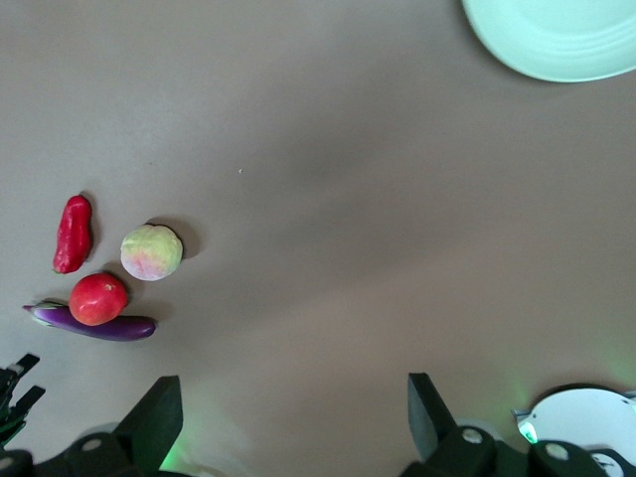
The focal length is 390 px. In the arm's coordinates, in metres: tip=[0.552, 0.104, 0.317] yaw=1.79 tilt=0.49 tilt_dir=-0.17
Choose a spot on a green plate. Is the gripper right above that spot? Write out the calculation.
Green plate: at (556, 35)
Spot straight below the gripper: (364, 140)
Error right in the picture ≈ 0.168 m
Error up in the picture ≈ 0.108 m
Picture right, in the arm's axes = (cos(yaw), sin(yaw)) = (cos(1.79), sin(1.79)) = (-0.217, 0.976)
Picture up, in the arm's axes = (-sin(yaw), cos(yaw)) = (-0.976, -0.217)
Move = error right · picture right + error up · picture up = 0.168 · (-0.217, 0.976) + 0.108 · (-0.976, -0.217) = (-0.142, 0.141) m
Target = tip + move = (0.552, 0.104) + (-0.142, 0.141) = (0.410, 0.245) m
Length of the move = √((-0.142)² + 0.141²) = 0.200 m
Lined up (within 0.02 m)? 0.200 ≥ 0.02, so no
